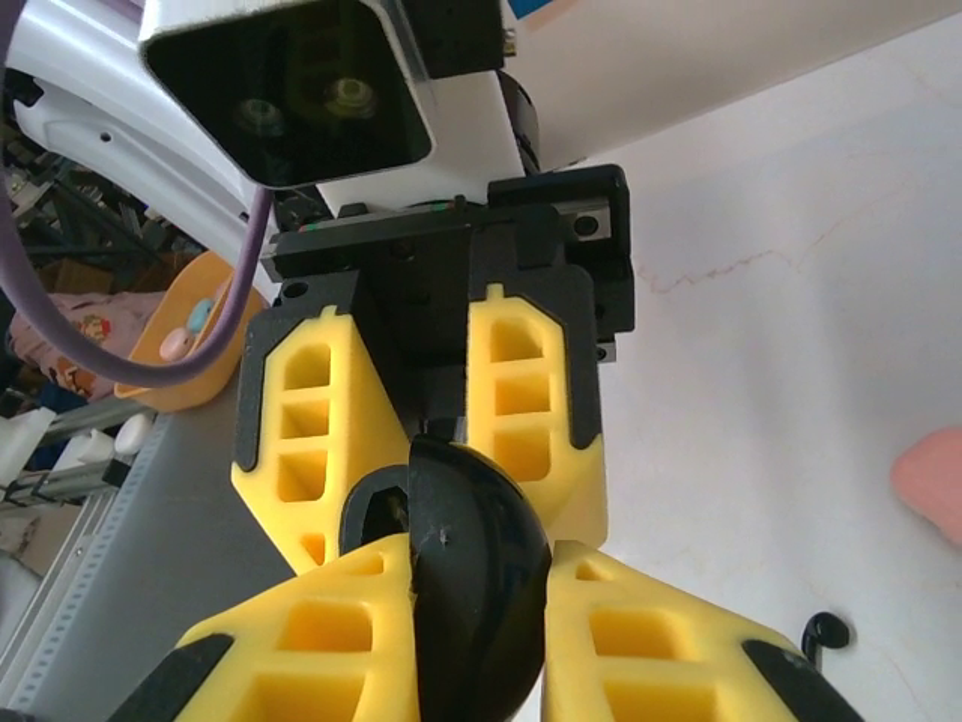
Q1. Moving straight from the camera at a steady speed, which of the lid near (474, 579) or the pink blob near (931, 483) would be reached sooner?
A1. The lid

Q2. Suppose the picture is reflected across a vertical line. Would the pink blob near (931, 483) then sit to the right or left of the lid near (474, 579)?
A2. Left

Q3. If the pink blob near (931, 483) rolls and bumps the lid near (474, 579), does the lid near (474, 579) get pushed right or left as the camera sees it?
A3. Left

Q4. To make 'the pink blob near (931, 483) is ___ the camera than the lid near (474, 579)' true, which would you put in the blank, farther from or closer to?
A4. Farther from

